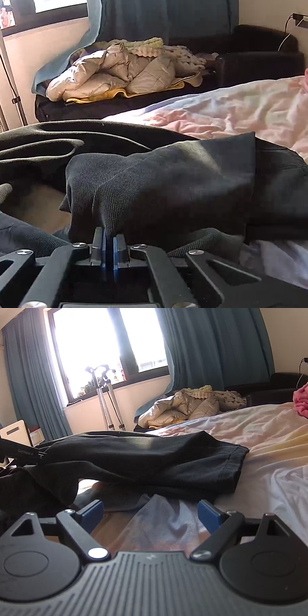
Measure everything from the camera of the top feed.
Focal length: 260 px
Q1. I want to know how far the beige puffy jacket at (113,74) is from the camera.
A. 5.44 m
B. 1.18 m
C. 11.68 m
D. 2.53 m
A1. B.

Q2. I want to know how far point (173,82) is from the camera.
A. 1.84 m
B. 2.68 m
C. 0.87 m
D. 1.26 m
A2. D.

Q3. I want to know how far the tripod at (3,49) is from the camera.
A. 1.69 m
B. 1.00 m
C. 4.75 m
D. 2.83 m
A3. B.

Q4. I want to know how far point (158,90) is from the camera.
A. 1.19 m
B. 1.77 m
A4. A.

